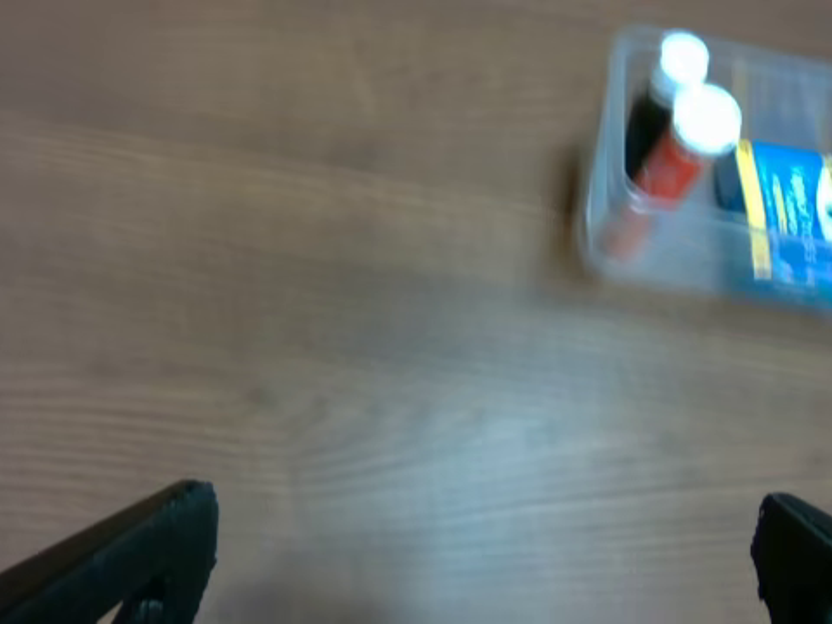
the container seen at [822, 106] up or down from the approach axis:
up
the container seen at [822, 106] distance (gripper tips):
16.2 inches
